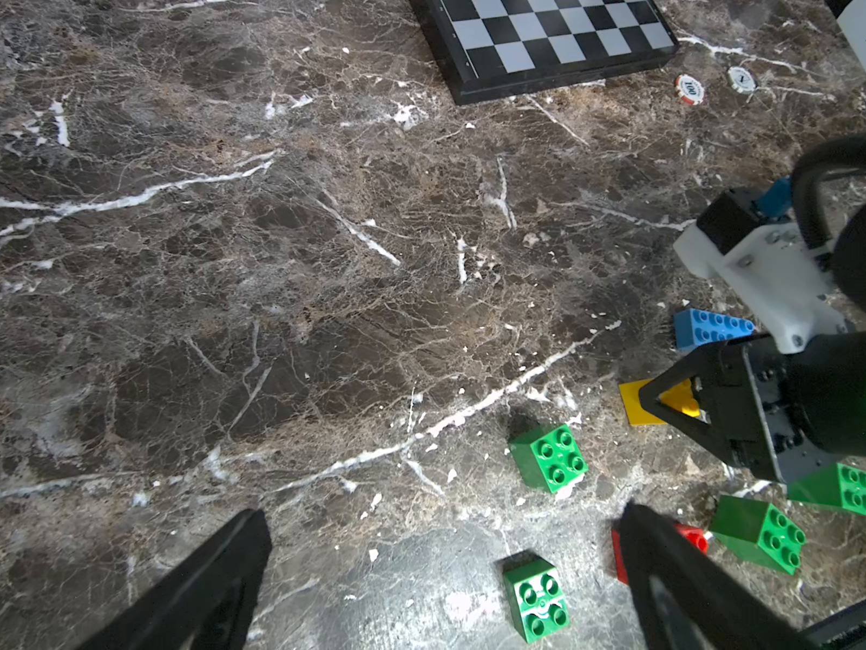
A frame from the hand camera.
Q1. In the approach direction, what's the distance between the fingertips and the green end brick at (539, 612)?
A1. Roughly 64 millimetres.

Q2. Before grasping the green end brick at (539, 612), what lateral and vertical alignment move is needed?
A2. Right 65 millimetres and down 174 millimetres.

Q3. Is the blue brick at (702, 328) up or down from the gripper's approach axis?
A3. Down.

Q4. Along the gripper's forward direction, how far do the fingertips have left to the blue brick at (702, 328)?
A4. Roughly 219 millimetres.

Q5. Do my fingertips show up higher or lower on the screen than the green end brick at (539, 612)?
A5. Higher.

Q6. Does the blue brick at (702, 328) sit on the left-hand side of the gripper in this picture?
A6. No.

